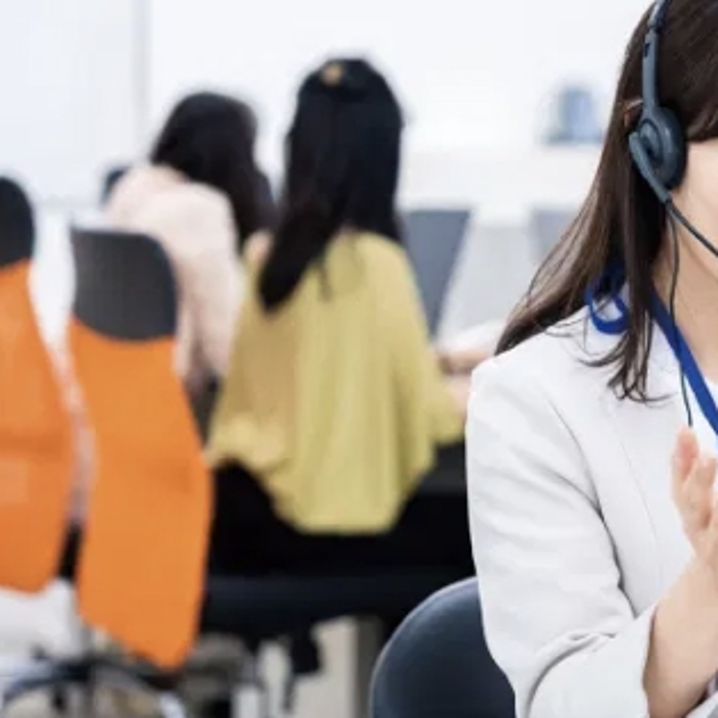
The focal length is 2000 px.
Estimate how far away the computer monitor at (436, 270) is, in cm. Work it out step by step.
Edge pixels: (431, 209), (434, 334)
Actual size: about 23.8 cm
Apparent size = sqrt((434 - 431)^2 + (334 - 209)^2) = 125 px
Distance = focal length * actual size / apparent size = 2000 * 23.8 / 125 = 380.8 cm
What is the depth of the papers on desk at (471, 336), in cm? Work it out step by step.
Edge pixels: (439, 340), (499, 339)
Actual size: about 10.7 cm
Apparent size = sqrt((499 - 439)^2 + (340 - 339)^2) = 60 px
Distance = focal length * actual size / apparent size = 2000 * 10.7 / 60 = 356.7 cm
